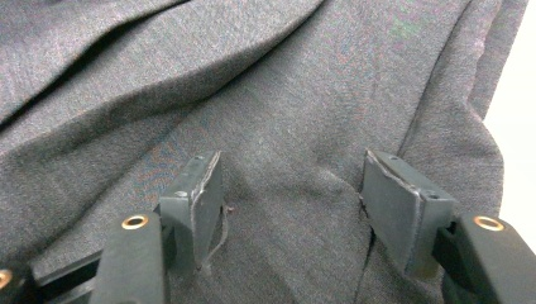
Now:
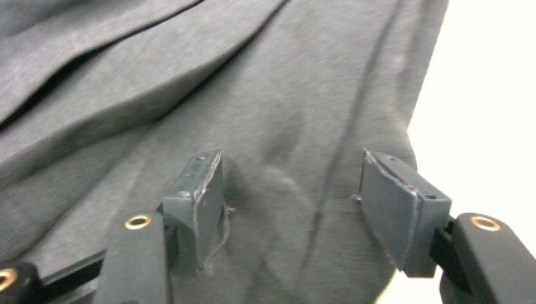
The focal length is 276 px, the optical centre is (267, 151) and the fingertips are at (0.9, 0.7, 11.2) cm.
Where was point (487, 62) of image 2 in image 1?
out of view
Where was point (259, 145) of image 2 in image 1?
[313, 138]
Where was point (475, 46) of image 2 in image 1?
out of view
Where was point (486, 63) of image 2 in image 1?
out of view
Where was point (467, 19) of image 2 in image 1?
out of view
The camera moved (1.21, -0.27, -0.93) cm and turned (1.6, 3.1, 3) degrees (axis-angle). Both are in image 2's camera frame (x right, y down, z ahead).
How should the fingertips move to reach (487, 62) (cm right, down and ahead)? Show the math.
Same point in image 1: out of view, so can't triangulate
Estimated depth ≈ 15.7 cm
Right of the camera ≈ 12.7 cm
Down from the camera ≈ -5.1 cm
Offset = (right, down, depth) - fingertips = (12.7, -5.1, 15.7) - (0.9, 0.7, 11.2) = (11.8, -5.8, 4.5) cm
Would the fingertips close on that exact spot? no
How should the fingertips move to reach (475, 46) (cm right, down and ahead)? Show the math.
Same point in image 1: out of view, so can't triangulate
Estimated depth ≈ 16.2 cm
Right of the camera ≈ 12.4 cm
Down from the camera ≈ -6.3 cm
Offset = (right, down, depth) - fingertips = (12.4, -6.3, 16.2) - (0.9, 0.7, 11.2) = (11.5, -7.0, 5.0) cm
Would the fingertips close on that exact spot? no
